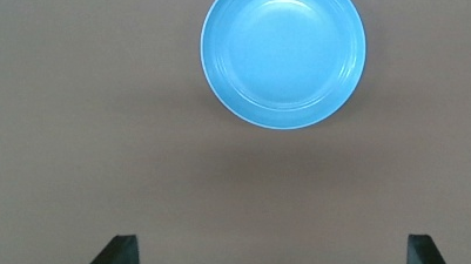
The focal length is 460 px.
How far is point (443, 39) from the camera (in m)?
0.574
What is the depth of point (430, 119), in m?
0.592
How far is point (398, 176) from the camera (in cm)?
60.4
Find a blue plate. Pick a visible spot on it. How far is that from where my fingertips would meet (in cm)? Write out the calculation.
Where the fingertips would meet: pixel (274, 245), depth ≈ 16.4 cm
Blue plate: pixel (282, 47), depth ≈ 56.4 cm
Forward = object depth - fingertip depth = 56.4 - 16.4 = 40.0 cm
Right of the fingertips ≈ -1.5 cm
Down from the fingertips ≈ -9.4 cm
Straight-line distance = √(forward² + right² + down²) = √(40.0² + (-1.5)² + (-9.4)²) = 41.1 cm
